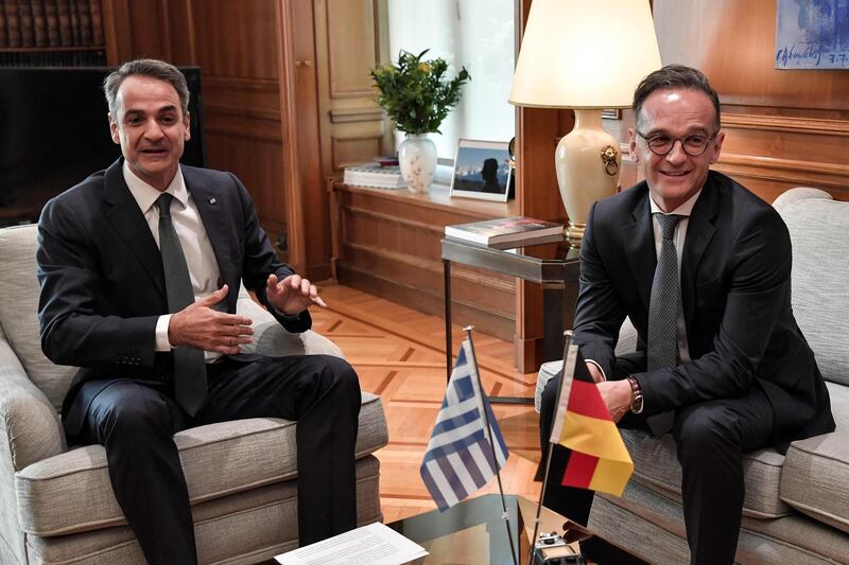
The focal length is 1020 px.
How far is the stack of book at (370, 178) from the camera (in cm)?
490.2
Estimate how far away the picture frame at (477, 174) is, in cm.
443.0
